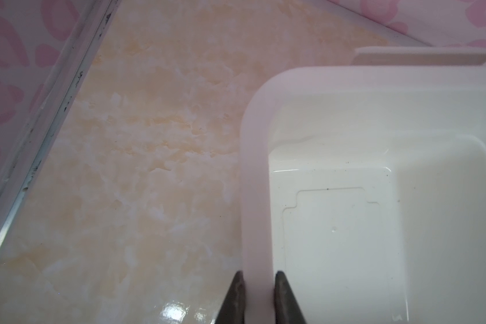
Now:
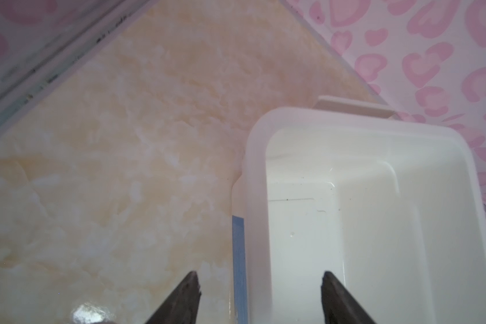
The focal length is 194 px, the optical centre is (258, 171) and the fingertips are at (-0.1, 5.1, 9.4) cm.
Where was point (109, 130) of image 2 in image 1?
[91, 203]
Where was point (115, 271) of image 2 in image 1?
out of view
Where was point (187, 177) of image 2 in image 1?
[177, 227]
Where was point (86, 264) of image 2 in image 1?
out of view
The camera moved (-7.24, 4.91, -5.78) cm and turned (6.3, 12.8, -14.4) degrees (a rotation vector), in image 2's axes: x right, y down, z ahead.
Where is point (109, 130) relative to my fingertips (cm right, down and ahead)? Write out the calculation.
In image 1: (91, 203)
Lens distortion: small
Corrected for the turn = (91, 203) rotated by (-6.3, -12.8, 14.4) degrees = (-15, 175)
Parallax in x = -15 - 109 = -124 px
Pixels from centre = -15 - 258 = -273 px
Depth = (focal length * move right - pixels from centre * move ahead) / parallax = (194 * (-7.24) - (-273) * (-5.78)) / (-124) = (-1404.56 - 1577.94) / (-124) = -2982.5 / (-124) = 24.1 cm
Right of the camera ~ -18.6 cm
Down from the camera ~ -4.8 cm
From the fingertips = (right, down, depth) - fingertips = (-18.6, -4.8, 24.1) - (-0.1, 5.1, 9.4) = (-18.5, -9.9, 14.7) cm
Between the fingers? no
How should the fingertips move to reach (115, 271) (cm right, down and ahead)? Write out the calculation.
In image 1: out of view, so can't triangulate
Depth ~ 22.5 cm
Right of the camera ~ -16.6 cm
Down from the camera ~ 10.9 cm
From the fingertips = (right, down, depth) - fingertips = (-16.6, 10.9, 22.5) - (-0.1, 5.1, 9.4) = (-16.5, 5.8, 13.1) cm
Between the fingers? no
